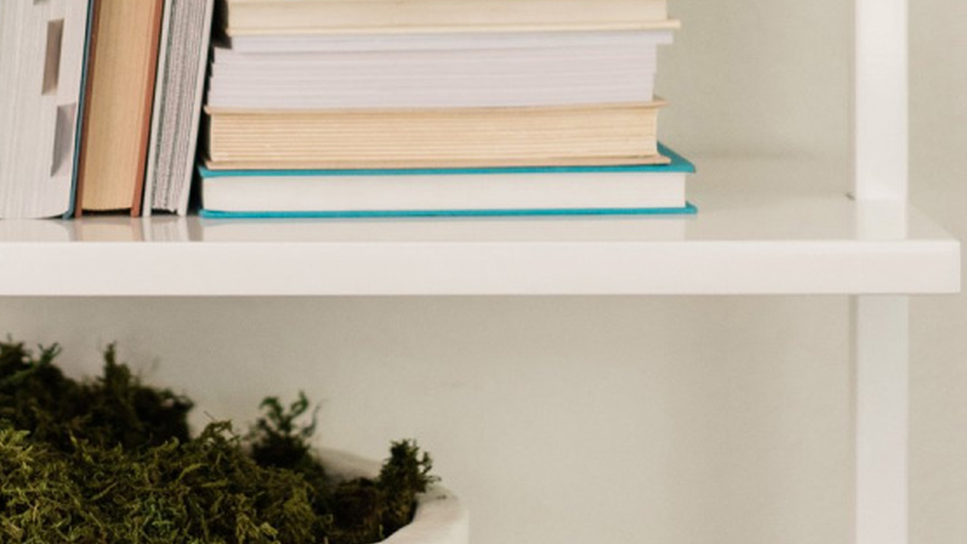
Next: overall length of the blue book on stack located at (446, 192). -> 21cm
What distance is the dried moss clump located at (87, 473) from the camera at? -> 126cm
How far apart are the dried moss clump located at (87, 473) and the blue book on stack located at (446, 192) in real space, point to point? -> 20cm
